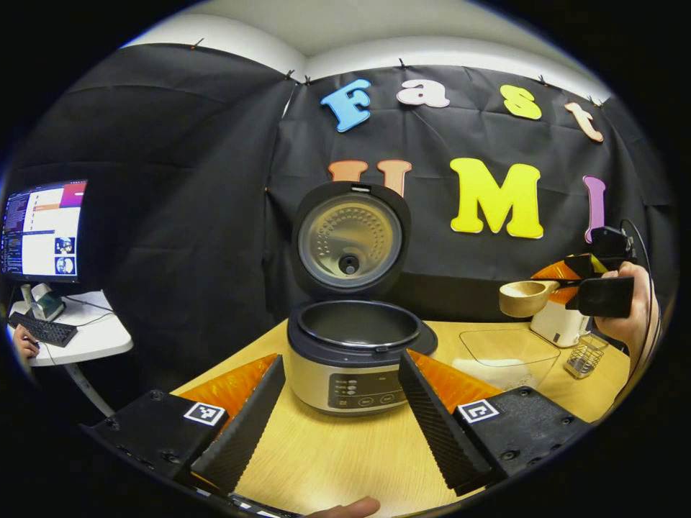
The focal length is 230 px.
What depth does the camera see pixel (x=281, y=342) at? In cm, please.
Roughly 50.6 cm.
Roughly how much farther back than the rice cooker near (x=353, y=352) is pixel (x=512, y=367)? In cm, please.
Roughly 10.0 cm.
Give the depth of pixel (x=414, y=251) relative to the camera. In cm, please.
Roughly 72.0 cm.
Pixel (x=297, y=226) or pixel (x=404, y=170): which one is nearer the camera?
Pixel (x=297, y=226).
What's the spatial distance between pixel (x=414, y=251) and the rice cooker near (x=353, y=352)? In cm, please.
Roughly 54.6 cm.
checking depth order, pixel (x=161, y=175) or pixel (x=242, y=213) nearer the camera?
Pixel (x=161, y=175).
